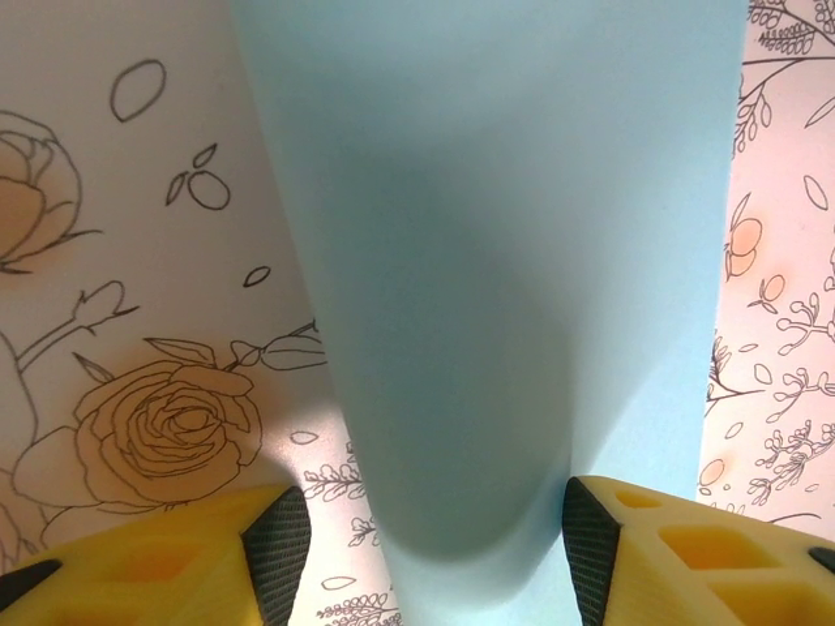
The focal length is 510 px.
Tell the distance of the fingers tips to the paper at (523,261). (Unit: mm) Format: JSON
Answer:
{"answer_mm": 47}
